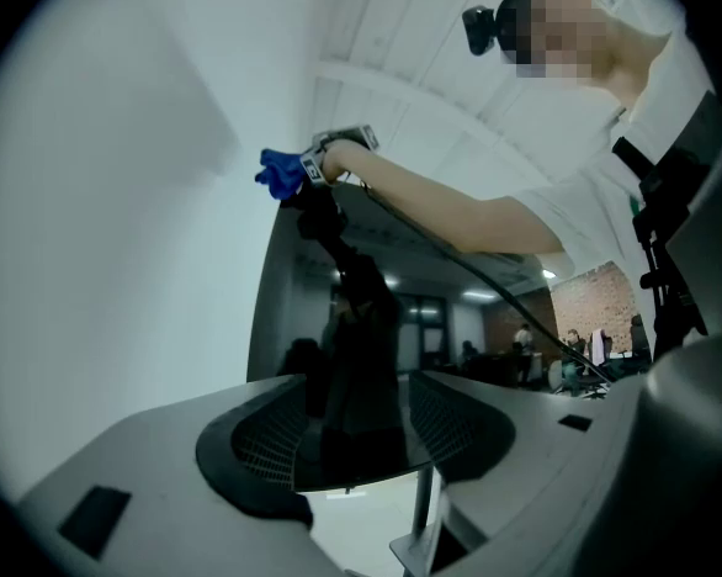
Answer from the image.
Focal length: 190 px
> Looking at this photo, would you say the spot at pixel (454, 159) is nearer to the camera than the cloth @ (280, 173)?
nope
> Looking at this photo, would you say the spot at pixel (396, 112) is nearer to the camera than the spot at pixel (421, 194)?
nope
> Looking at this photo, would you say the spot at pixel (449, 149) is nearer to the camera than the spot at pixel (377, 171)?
nope
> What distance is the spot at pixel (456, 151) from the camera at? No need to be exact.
1335 mm
